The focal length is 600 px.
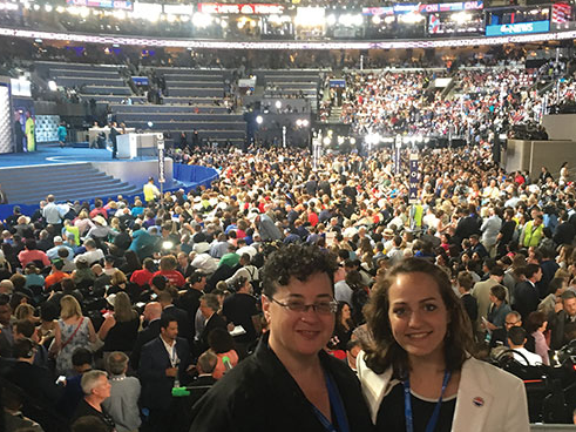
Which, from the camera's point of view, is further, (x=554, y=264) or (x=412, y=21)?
(x=412, y=21)

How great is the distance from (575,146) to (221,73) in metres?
27.5

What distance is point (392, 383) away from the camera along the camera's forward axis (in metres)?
1.93

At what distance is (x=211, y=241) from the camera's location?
10.2 metres

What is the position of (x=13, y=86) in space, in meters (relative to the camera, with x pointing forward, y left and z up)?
(26.45, 11.80, 5.58)

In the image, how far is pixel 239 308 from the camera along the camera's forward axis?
6.25 m

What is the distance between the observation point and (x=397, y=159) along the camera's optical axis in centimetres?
1591

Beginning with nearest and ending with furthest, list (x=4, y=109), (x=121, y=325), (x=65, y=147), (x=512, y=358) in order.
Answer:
(x=512, y=358), (x=121, y=325), (x=4, y=109), (x=65, y=147)

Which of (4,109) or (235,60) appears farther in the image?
(235,60)

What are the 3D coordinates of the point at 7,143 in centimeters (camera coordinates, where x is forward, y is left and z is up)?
(2629, 1198, 309)

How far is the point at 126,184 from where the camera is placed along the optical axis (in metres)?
21.8

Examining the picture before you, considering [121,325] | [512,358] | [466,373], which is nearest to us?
[466,373]

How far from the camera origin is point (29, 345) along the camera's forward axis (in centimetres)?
482

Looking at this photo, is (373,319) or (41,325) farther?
(41,325)

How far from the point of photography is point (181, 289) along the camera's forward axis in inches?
287

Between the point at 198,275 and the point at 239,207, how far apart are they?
6.85m

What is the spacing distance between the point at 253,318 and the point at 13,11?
37437mm

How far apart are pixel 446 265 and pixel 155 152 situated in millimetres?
19569

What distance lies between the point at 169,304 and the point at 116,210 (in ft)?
28.1

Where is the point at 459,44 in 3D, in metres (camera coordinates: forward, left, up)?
(40.82, -11.71, 11.74)

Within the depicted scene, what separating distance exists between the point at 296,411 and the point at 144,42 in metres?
43.5

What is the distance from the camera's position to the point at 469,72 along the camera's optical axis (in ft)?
131

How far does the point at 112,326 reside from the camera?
232 inches
